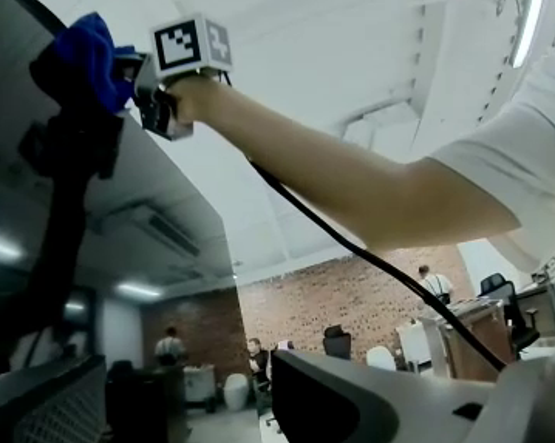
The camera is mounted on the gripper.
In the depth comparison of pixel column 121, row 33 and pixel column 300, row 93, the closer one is pixel column 121, row 33.
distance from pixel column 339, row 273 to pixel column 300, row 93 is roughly three hundred eighty-nine centimetres
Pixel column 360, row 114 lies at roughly two hundred twenty-five centimetres from the camera.
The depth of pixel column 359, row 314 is four hundred sixty-one centimetres.
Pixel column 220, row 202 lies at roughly two hundred eighty-three centimetres from the camera.
